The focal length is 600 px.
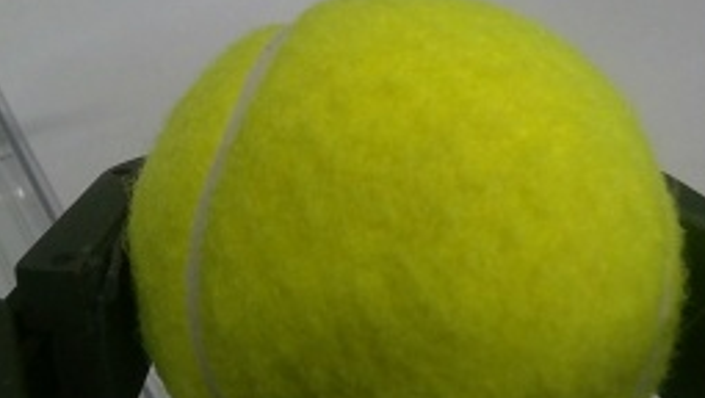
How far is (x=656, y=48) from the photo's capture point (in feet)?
1.04

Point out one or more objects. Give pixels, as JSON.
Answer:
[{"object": "ball", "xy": [405, 255]}]

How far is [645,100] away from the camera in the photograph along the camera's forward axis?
0.994 ft

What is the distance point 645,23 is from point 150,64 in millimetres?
254

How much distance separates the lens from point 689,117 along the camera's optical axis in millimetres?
307

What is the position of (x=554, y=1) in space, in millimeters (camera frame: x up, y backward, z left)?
(101, -310, -102)

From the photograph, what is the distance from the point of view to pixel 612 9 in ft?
1.05

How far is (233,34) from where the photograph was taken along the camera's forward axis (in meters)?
0.25

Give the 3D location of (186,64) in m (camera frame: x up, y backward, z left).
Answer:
(0.054, -0.238, 0.067)

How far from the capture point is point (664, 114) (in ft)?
0.99

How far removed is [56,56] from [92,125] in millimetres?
33

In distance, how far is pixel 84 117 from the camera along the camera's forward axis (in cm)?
21.9

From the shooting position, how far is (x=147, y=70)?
233 mm
